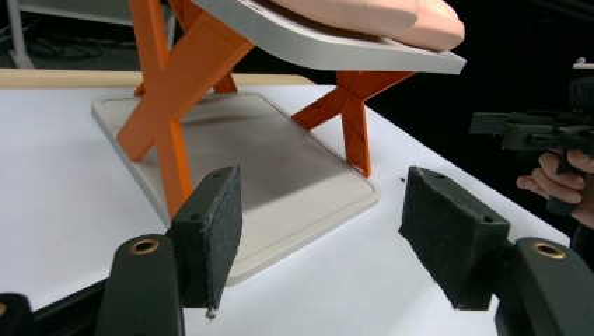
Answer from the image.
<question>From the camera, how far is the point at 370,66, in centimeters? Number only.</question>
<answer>16</answer>
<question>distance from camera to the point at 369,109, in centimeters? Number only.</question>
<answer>64</answer>
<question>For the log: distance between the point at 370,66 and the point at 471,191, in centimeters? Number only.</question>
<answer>42</answer>
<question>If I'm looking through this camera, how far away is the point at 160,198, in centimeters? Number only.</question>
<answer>24</answer>
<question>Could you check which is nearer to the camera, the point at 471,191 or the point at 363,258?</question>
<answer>point at 363,258</answer>
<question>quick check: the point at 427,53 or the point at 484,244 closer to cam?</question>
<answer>point at 484,244</answer>
